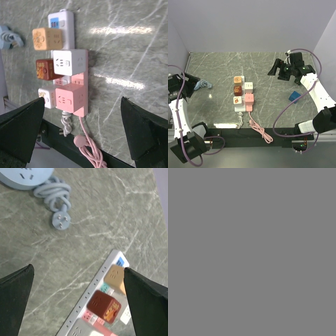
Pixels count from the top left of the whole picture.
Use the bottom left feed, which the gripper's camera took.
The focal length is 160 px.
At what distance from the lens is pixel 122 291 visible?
39.6 cm

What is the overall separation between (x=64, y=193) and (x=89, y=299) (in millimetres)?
265

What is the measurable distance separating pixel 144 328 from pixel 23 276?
9.6 centimetres

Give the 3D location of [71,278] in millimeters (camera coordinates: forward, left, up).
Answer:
(386, 32, -66)

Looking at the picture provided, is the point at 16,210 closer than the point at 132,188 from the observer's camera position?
Yes

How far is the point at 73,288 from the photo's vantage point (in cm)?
40.0

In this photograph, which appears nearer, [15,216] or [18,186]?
[18,186]

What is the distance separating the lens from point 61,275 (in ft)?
1.200

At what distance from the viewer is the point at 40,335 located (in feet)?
1.194

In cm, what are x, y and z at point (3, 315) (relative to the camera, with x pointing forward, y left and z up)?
(9.7, 5.0, -4.0)

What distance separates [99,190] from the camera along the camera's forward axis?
383 mm

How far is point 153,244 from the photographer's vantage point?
634mm

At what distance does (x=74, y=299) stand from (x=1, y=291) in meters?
0.335

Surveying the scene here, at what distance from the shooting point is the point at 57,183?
0.859 feet

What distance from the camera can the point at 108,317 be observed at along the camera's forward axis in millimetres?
370

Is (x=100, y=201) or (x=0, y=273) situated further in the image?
(x=100, y=201)

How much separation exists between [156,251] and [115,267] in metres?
0.337
